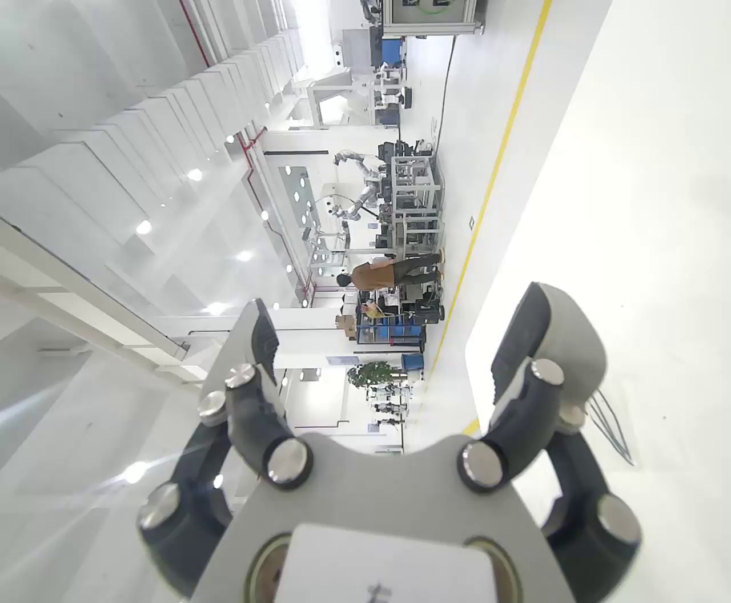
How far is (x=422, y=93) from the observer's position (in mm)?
4881

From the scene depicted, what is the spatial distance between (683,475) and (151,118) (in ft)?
16.801

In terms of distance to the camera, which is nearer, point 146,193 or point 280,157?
point 146,193

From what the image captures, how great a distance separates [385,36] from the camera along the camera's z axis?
2.448m

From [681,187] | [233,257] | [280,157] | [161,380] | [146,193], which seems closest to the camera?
[681,187]

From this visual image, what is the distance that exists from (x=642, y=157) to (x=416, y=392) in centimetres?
663.5

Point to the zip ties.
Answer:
(613, 427)

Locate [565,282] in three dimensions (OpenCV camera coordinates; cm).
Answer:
(25.3, 0.1, 36.2)

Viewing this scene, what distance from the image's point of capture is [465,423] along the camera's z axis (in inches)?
115.77

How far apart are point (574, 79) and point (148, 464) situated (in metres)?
6.105

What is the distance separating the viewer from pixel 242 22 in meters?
4.989

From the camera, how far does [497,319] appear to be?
0.598m

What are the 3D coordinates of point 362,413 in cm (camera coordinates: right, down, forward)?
(-65.5, 341.4, 657.9)

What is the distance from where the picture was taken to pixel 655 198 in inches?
9.45

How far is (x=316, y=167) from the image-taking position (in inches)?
237.59

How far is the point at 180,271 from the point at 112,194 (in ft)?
5.377

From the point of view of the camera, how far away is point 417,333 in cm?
561.4

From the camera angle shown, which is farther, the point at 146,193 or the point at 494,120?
the point at 146,193
